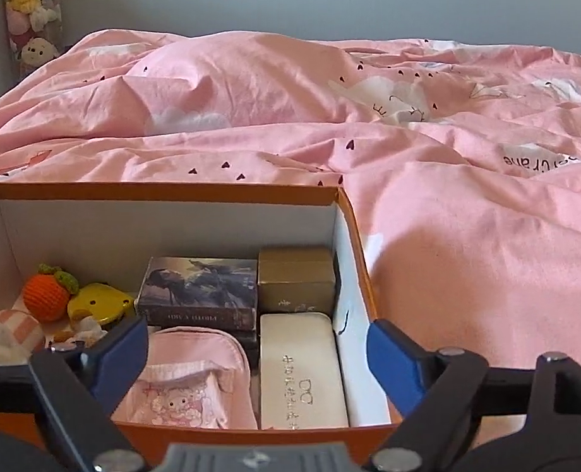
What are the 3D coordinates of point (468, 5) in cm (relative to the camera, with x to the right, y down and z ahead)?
(79.5, -99.3, 179.5)

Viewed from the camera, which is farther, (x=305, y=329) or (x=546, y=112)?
(x=546, y=112)

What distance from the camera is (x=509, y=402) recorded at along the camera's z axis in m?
0.083

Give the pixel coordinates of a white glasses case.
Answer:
(302,372)

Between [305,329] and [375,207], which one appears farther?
[375,207]

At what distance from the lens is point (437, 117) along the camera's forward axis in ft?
2.603

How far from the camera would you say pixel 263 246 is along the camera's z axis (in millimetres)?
391

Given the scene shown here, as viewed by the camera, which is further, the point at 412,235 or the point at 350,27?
the point at 350,27

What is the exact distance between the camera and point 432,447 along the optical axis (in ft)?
0.207

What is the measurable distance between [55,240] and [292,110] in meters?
0.404

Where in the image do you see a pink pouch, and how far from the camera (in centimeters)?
[192, 385], 26.8 centimeters

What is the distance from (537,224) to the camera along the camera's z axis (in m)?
0.349

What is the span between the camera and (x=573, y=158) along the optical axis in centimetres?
60.8

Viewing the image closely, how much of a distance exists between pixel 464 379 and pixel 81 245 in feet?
1.214

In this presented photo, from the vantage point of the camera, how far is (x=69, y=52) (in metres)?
1.026

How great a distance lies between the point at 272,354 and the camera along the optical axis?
1.086ft

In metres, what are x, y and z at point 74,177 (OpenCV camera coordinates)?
(-0.260, -0.070, 0.530)

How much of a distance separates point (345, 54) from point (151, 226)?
1.970 ft

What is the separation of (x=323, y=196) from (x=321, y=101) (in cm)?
35.6
